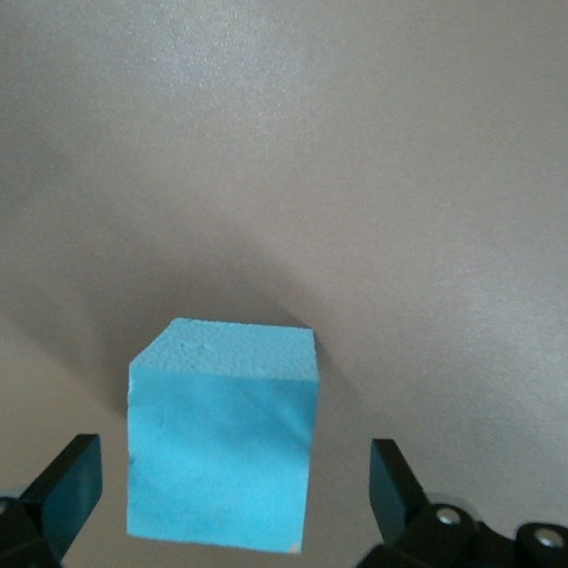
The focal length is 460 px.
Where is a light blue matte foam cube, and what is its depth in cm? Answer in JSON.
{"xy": [223, 395], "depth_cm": 14.0}
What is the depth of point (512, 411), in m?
0.196
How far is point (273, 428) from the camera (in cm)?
14.1
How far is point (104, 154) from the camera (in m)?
0.187
